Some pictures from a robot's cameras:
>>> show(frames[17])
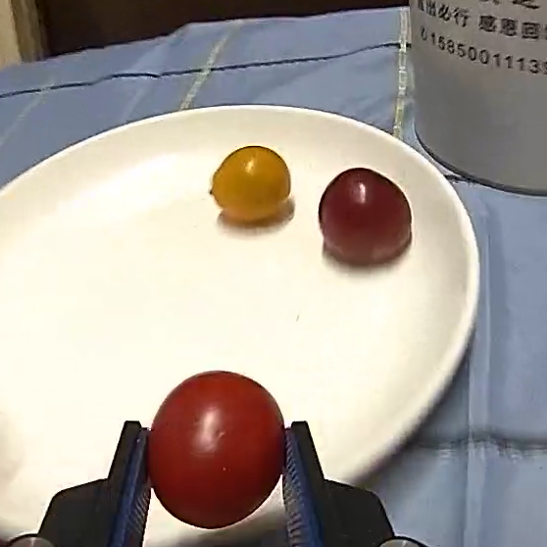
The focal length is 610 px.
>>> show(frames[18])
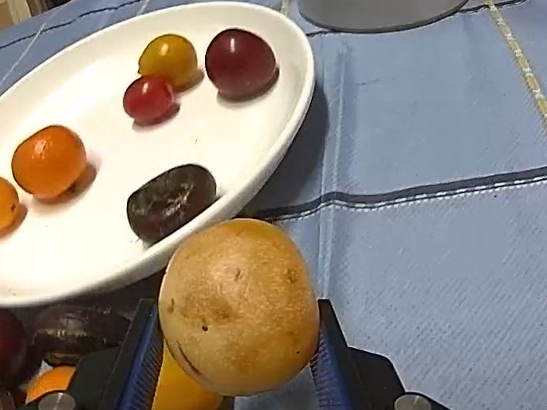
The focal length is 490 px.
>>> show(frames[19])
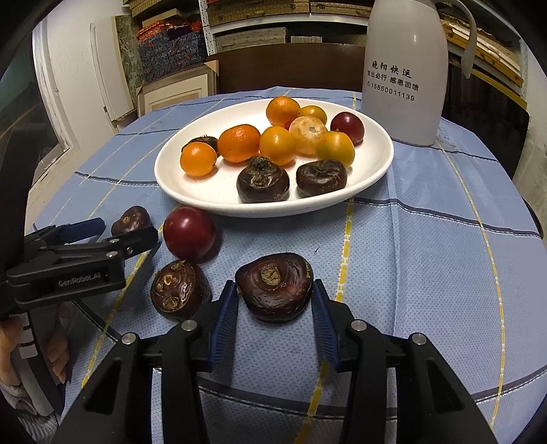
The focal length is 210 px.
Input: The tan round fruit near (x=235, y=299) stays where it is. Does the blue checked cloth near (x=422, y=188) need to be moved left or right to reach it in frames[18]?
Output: left
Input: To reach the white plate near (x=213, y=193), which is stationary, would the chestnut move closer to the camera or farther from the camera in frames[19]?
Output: farther
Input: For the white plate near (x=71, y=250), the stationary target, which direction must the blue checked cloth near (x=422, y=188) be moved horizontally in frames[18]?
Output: left
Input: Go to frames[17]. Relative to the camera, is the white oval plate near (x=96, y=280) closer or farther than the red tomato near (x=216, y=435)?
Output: farther
